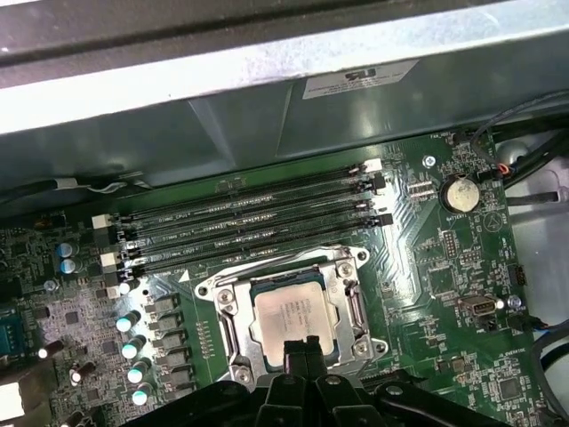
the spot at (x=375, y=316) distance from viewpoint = 208 millimetres.
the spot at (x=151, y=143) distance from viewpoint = 125 millimetres.
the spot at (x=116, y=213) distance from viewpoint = 190 millimetres.
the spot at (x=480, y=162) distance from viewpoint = 214 millimetres.
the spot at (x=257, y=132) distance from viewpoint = 133 millimetres.
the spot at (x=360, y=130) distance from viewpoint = 169 millimetres.
